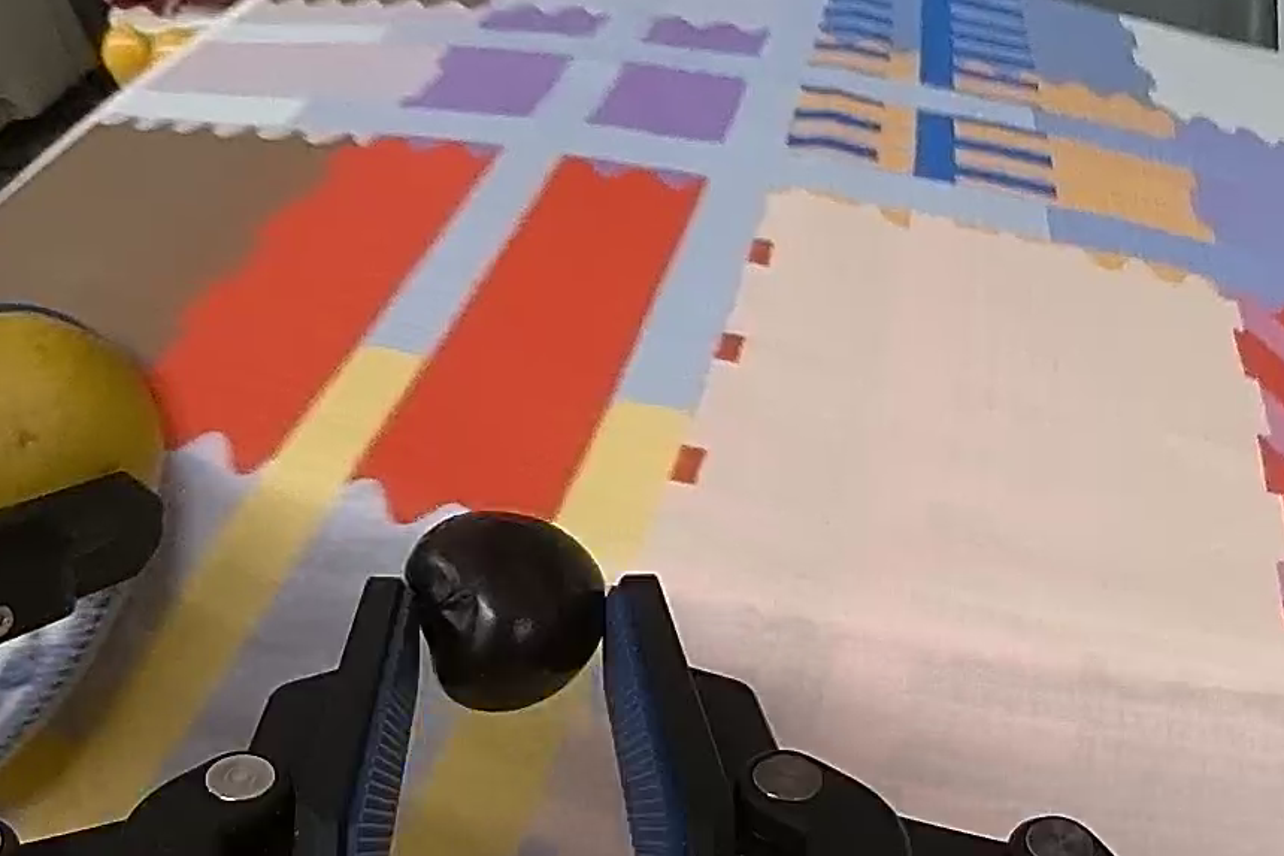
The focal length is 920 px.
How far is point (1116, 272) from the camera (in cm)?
28.5
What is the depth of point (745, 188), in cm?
33.9
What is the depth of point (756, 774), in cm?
7.4
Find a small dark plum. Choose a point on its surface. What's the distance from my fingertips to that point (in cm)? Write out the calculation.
Where the fingertips would meet: pixel (518, 612), depth: about 12.9 cm
Small dark plum: pixel (508, 598), depth: about 11.3 cm
Forward = object depth - fingertip depth = 11.3 - 12.9 = -1.6 cm
Right of the fingertips: about -0.1 cm
Down from the fingertips: about -0.6 cm
Straight-line distance = sqrt(forward^2 + right^2 + down^2) = sqrt((-1.6)^2 + (-0.1)^2 + (-0.6)^2) = 1.7 cm
